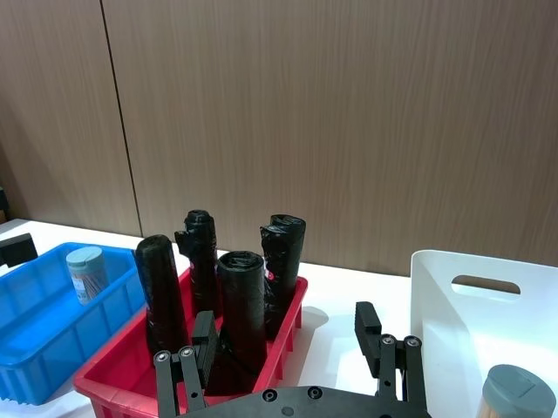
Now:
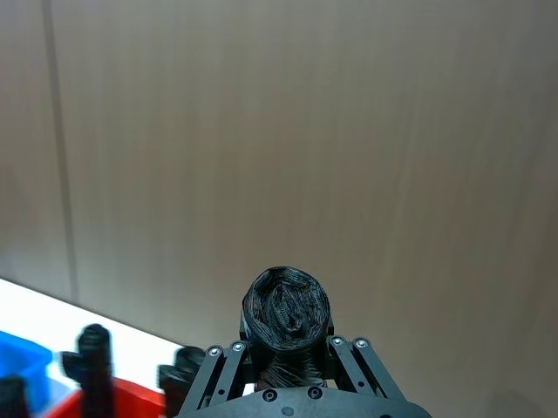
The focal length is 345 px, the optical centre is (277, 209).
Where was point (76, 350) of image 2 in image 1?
[185, 229]
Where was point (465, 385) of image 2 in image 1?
[497, 235]
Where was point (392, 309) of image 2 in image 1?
[433, 181]
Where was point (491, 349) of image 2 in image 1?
[518, 199]
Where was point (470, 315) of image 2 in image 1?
[499, 172]
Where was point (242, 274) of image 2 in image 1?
[298, 176]
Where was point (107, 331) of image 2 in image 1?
[208, 213]
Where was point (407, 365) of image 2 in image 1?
[448, 228]
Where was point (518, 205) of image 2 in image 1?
[536, 67]
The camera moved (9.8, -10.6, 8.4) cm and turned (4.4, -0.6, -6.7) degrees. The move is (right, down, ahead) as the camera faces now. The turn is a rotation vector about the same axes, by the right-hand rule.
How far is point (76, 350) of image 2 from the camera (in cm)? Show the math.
In image 1: (185, 229)
Lens distortion: small
Without the rotation = (185, 229) rotated by (-4.4, 0.6, 6.7) degrees = (185, 245)
Parallax in x = 185 - 76 = 109 px
Pixels from centre = 185 - 277 = -92 px
Depth = (focal length · move right - pixels from centre · move ahead) / parallax = (345 · 9.8 - (-92) · 8.4) / 109 = (3381 - (-772.8)) / 109 = 4153.8 / 109 = 38.1 cm
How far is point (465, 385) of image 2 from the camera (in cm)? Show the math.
In image 1: (497, 235)
Lens distortion: small
Without the rotation = (497, 235) rotated by (-4.4, 0.6, 6.7) degrees = (499, 288)
Parallax in y = 288 - 385 = -97 px
Pixels from centre = 288 - 209 = 79 px
Depth = (focal length · move down - pixels from centre · move ahead) / parallax = (345 · (-10.6) - 79 · 8.4) / (-97) = (-3657 - 663.6) / (-97) = -4320.6 / (-97) = 44.5 cm
